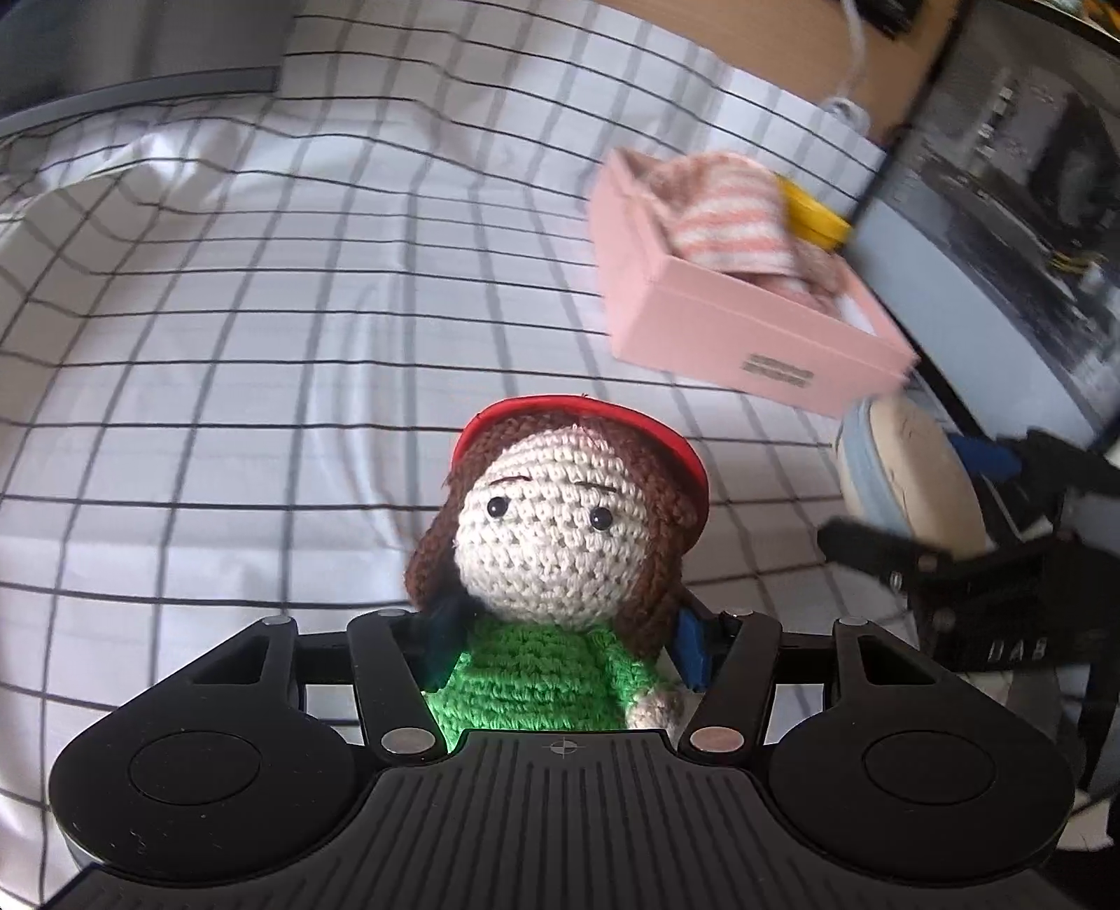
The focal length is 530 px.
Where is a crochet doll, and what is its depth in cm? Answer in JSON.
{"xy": [565, 526], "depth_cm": 11.8}
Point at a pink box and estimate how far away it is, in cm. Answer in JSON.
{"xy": [682, 317], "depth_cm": 25.7}
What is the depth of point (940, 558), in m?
0.150
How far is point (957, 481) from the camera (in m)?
0.172
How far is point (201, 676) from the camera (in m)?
0.067
